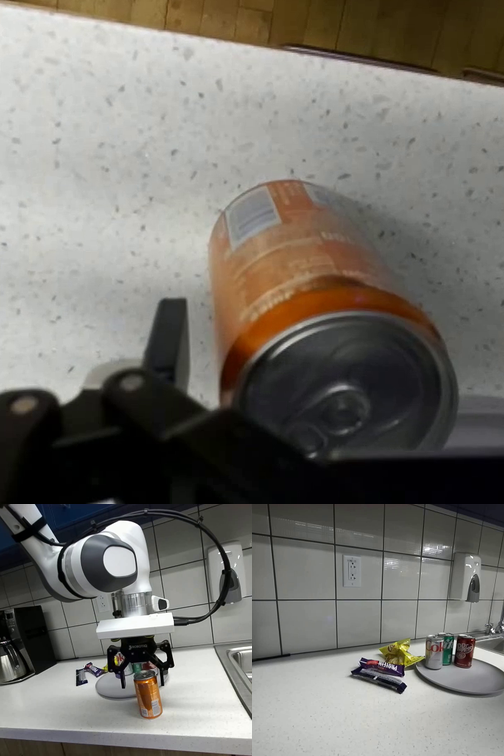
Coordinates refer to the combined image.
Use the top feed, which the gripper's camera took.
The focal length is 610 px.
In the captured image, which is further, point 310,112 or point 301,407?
point 310,112

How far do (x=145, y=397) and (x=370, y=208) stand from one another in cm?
14.9

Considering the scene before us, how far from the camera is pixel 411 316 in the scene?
13.7 centimetres

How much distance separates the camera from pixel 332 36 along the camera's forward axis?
1.044 meters

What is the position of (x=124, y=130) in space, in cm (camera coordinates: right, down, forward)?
(-4.5, -4.3, 21.4)

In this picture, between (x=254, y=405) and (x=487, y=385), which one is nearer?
(x=254, y=405)

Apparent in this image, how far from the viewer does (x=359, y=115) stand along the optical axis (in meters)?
0.221

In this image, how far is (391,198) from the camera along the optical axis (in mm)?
234

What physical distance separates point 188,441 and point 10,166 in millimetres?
158

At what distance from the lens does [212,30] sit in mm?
1022

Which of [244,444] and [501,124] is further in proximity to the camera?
[501,124]

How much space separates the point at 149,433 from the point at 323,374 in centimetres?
5.2

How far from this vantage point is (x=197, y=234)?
232mm

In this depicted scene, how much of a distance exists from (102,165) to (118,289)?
0.050m

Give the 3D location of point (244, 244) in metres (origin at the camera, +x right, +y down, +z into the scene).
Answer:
(-0.002, -0.002, 0.182)

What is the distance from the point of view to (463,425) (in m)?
0.270

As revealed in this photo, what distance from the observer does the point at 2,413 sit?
10.4 centimetres
